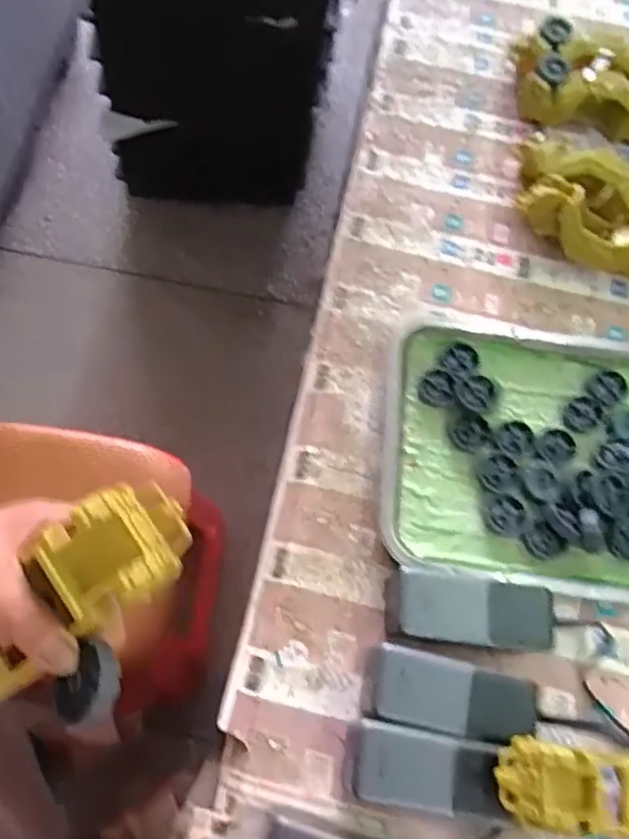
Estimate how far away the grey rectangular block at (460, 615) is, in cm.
55.1
